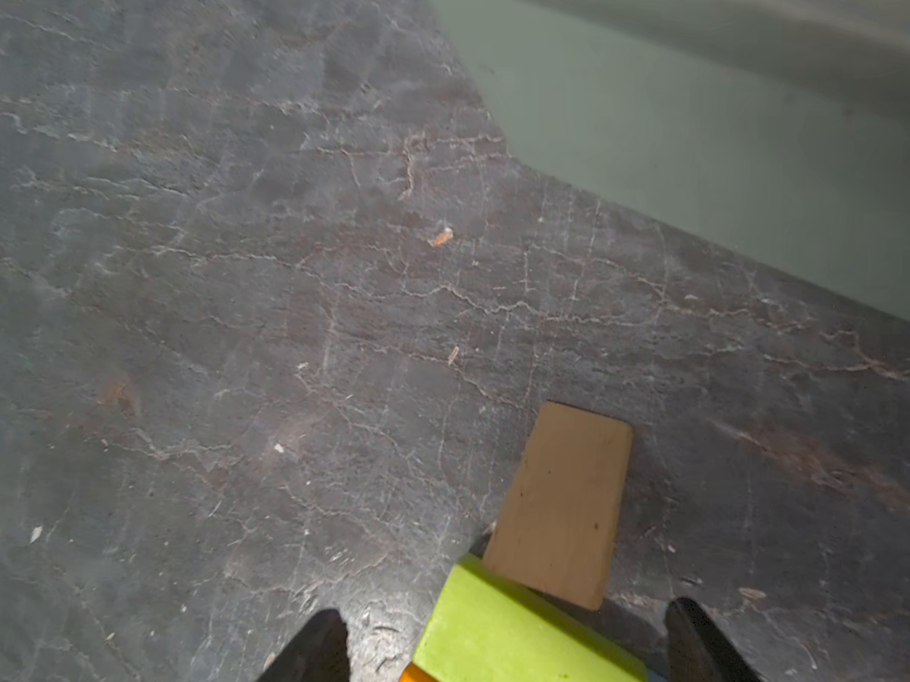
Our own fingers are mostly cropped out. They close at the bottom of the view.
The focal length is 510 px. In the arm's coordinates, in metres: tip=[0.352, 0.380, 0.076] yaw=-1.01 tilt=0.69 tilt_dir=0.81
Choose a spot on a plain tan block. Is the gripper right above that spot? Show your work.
Plain tan block: pixel (572, 514)
Where the gripper would land: (537, 597)
Error right in the picture ≈ 0.009 m
Error up in the picture ≈ 0.020 m
Picture right, in the arm's axes = (cos(yaw), sin(yaw)) = (cos(-1.01), sin(-1.01)) = (0.532, -0.847)
Picture up, in the arm's axes = (-sin(yaw), cos(yaw)) = (0.847, 0.532)
Move = error right × picture right + error up × picture up = 0.009 × (0.532, -0.847) + 0.020 × (0.847, 0.532) = (0.022, 0.003) m
New position = tip + move = (0.352, 0.380) + (0.022, 0.003) = (0.374, 0.383) m
Distance to move = √(0.022² + 0.003²) = 0.022 m
Lined up (within 0.02 m)? 0.022 ≥ 0.02, so no
